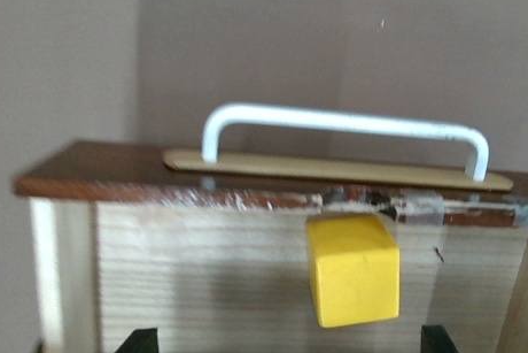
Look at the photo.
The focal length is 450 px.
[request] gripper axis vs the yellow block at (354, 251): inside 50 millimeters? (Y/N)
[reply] Y
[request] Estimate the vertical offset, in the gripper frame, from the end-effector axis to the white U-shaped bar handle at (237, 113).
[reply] 3.2 inches up
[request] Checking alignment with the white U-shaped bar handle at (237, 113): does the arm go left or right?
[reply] left
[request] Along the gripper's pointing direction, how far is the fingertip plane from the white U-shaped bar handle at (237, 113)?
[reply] 3.2 inches
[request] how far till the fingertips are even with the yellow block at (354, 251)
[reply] 3.3 inches
